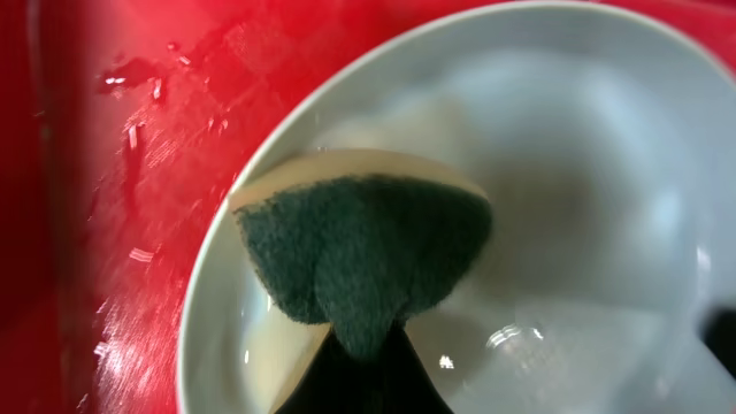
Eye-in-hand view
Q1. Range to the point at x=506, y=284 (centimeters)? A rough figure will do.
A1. The depth is 12 cm.

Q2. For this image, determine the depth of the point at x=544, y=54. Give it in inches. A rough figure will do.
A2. About 4 in.

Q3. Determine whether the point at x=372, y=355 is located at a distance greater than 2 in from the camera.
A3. Yes.

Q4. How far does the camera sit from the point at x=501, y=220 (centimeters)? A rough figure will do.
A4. I'd say 11 cm.

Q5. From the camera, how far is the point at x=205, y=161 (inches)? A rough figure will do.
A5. Looks like 4 in.

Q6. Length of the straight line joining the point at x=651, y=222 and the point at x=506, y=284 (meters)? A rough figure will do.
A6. Somewhere around 0.06 m.

